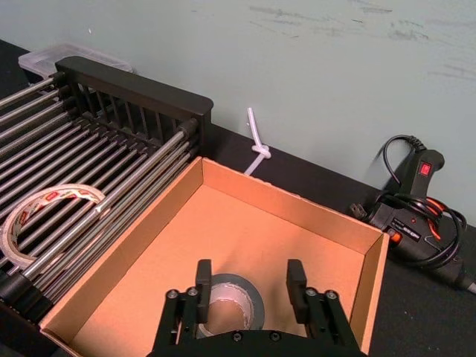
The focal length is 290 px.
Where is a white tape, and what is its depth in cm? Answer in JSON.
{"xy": [47, 196], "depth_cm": 29.1}
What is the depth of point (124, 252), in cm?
24.4
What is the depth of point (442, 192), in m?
0.319
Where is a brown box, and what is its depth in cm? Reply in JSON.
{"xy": [220, 215], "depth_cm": 30.8}
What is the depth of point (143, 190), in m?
0.252
